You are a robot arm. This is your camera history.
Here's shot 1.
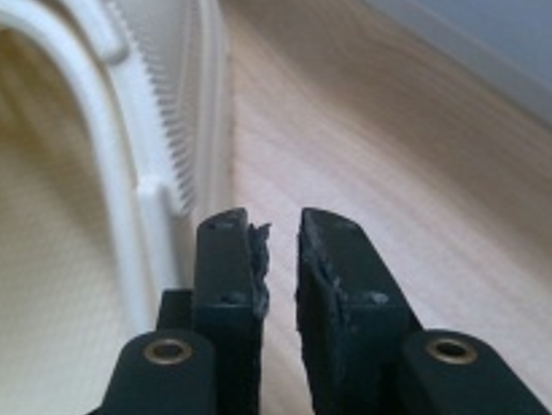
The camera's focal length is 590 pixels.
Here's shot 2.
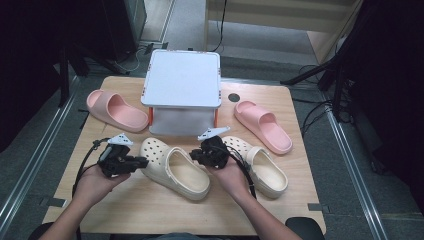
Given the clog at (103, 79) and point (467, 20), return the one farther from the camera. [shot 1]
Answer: point (467, 20)
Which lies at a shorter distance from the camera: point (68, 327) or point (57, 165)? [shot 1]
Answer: point (68, 327)
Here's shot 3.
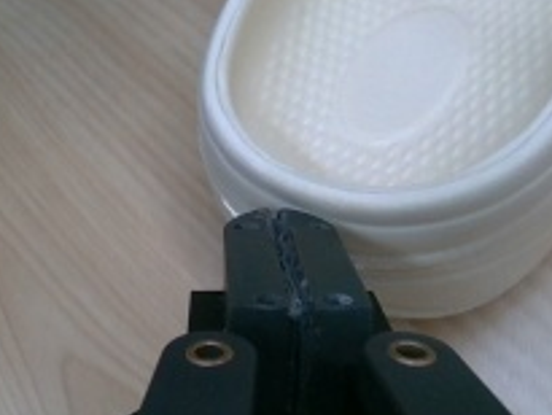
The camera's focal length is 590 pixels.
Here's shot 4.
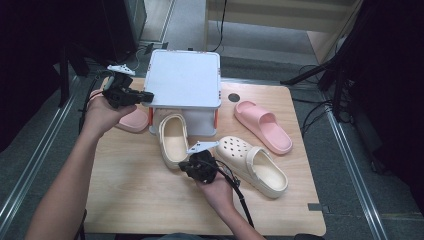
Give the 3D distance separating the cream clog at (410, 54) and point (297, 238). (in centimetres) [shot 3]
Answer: 7.8
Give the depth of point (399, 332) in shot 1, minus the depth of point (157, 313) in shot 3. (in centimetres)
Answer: -8.2
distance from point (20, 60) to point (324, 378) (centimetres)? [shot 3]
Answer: 19.3
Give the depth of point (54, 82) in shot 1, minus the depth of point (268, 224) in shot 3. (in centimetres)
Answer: 10.4
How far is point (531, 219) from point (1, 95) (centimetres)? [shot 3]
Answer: 18.5
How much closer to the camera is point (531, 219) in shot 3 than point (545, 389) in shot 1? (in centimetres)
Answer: 3.6
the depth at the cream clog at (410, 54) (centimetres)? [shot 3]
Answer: 15.5
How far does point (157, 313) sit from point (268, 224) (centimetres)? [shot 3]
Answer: 6.3
